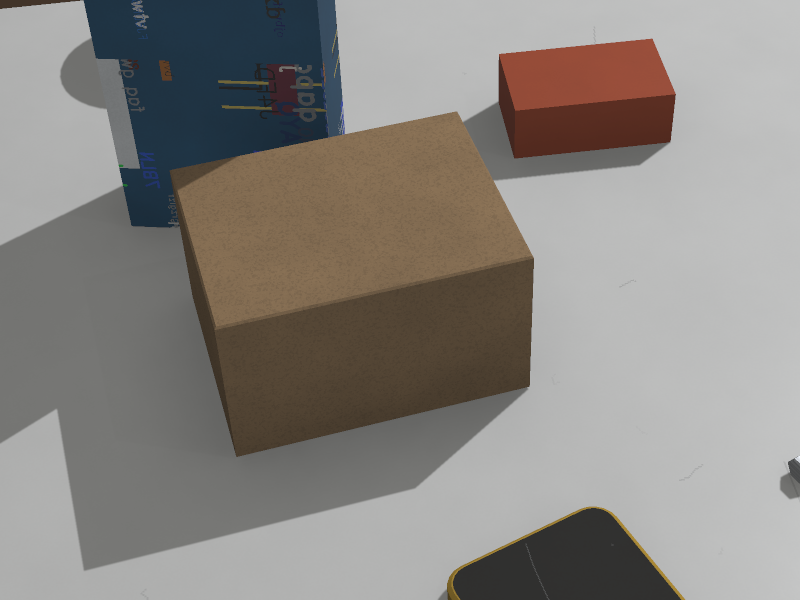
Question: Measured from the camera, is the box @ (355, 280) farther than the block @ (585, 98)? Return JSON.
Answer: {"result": false}

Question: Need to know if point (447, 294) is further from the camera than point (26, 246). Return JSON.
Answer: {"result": false}

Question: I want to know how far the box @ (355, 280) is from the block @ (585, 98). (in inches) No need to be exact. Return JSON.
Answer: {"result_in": 8}

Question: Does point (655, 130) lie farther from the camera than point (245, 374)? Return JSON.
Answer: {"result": true}

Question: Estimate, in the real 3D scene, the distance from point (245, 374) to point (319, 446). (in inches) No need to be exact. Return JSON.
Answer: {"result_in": 2}

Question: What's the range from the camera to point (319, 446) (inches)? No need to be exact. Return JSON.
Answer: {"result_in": 23}

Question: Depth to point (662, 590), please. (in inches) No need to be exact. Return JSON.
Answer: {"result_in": 20}

